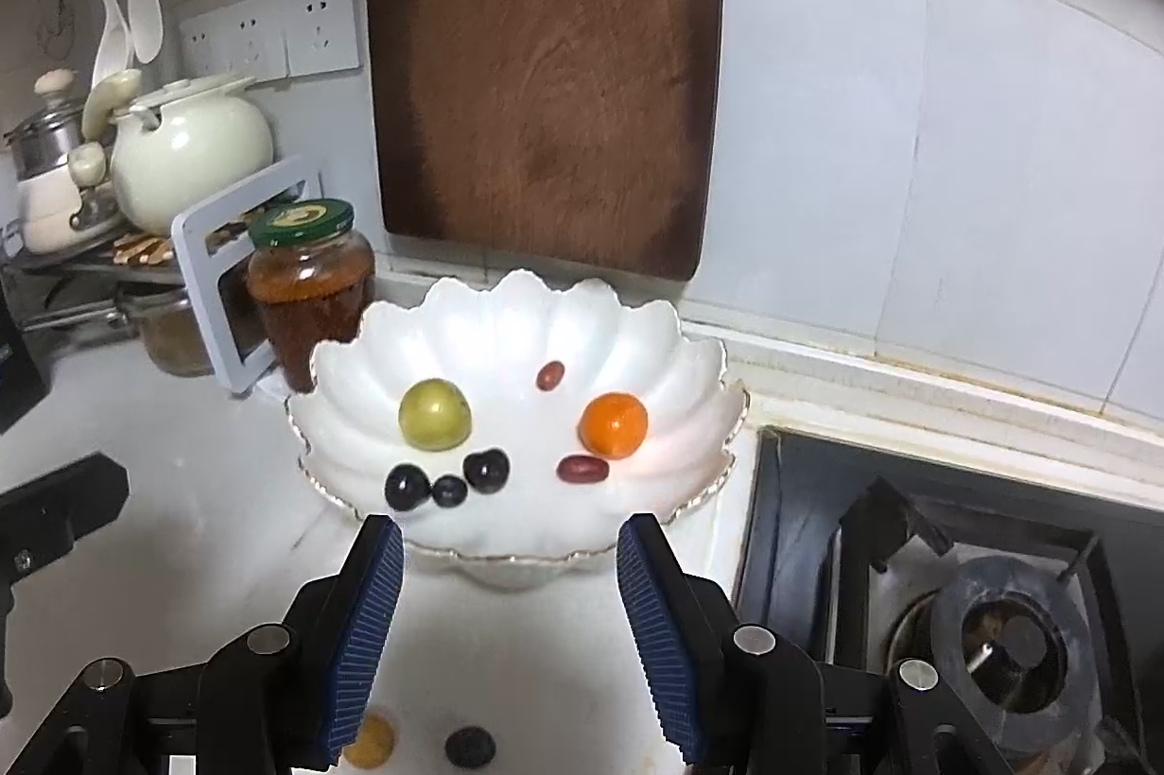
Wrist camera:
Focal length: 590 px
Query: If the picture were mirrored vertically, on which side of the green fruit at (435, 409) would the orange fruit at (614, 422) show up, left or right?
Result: Right.
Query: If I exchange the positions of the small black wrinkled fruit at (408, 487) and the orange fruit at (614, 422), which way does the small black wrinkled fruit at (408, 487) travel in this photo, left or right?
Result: Right.
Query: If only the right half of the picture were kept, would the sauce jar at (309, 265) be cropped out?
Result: Yes.
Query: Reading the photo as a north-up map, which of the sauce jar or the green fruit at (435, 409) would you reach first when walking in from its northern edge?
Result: The sauce jar.
